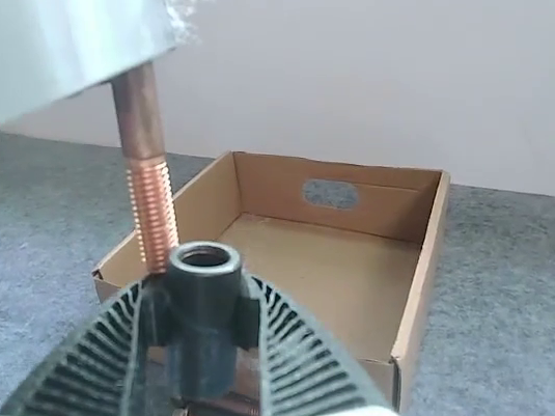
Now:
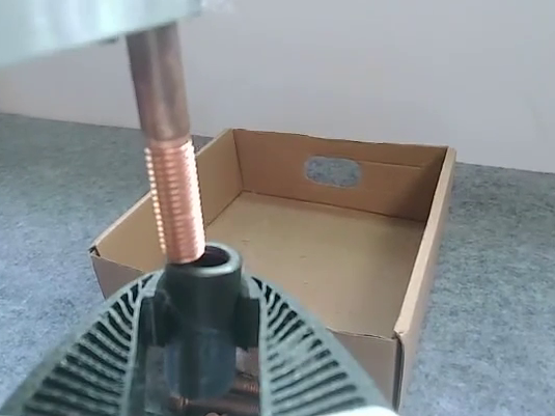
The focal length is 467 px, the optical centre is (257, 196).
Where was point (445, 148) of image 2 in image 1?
[439, 172]
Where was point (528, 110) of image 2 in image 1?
[521, 134]
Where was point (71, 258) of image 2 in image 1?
[73, 280]
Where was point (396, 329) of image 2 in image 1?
[393, 353]
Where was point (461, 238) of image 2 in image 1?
[457, 260]
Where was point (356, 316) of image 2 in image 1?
[355, 339]
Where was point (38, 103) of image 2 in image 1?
[41, 124]
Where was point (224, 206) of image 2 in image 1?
[225, 228]
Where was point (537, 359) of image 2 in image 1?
[533, 382]
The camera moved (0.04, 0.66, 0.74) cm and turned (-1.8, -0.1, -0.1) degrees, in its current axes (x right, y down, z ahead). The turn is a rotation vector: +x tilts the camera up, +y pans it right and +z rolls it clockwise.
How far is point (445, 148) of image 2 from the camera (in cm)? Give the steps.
In image 1: (439, 172)
Lens distortion: small
With the camera's turn undone = (439, 172) rotated by (1.8, 0.1, 0.1) degrees = (440, 158)
Parallax in y = 158 - 148 = 10 px
Pixels from centre = 158 - 196 = -38 px
Depth = (focal length * move down - pixels from centre * move ahead) / parallax = (467 * 0.66 - (-38) * 0.74) / 10 = (308.22 - (-28.12)) / 10 = 336.34 / 10 = 33.6 cm
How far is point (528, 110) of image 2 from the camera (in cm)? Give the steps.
In image 1: (521, 134)
Lens distortion: small
With the camera's turn undone = (521, 134) rotated by (1.8, 0.1, 0.1) degrees = (523, 119)
Parallax in y = 119 - 110 = 9 px, too small to triangulate
Depth by eye ≈ 39.5 cm
